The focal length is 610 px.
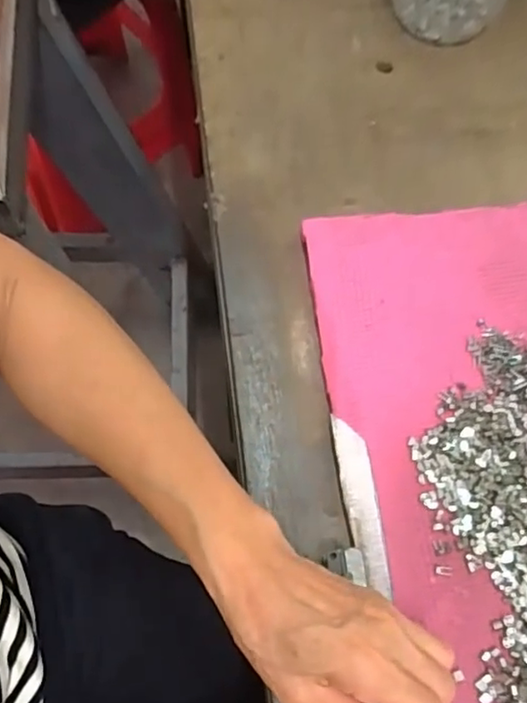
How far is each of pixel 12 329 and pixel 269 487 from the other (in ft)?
0.553

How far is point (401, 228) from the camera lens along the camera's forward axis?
45.6 centimetres

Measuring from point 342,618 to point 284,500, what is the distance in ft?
0.385

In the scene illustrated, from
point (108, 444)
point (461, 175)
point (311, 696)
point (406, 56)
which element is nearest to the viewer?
point (311, 696)

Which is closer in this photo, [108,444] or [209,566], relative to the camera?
[209,566]

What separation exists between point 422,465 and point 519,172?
0.243m

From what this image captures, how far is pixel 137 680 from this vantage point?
0.523 metres

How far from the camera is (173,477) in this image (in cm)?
30.1

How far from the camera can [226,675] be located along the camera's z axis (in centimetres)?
53.1

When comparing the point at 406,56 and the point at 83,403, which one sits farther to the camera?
the point at 406,56

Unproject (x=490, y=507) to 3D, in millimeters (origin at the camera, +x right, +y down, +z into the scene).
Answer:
(137, 97, 357)

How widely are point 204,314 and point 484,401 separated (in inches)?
33.13

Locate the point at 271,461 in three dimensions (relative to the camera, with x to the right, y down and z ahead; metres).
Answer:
(0.005, 0.073, 0.385)

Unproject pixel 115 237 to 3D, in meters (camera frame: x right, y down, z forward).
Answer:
(-0.234, -0.155, 1.065)

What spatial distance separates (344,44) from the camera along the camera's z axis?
21.24 inches

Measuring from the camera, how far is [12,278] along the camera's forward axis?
339 mm

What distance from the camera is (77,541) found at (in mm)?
548

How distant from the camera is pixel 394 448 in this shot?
1.248ft

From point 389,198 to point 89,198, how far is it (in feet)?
1.947

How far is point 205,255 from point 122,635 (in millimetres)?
866

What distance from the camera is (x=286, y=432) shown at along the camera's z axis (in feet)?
1.297

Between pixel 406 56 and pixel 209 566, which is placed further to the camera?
pixel 406 56

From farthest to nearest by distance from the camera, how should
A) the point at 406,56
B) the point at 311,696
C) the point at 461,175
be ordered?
the point at 406,56 → the point at 461,175 → the point at 311,696
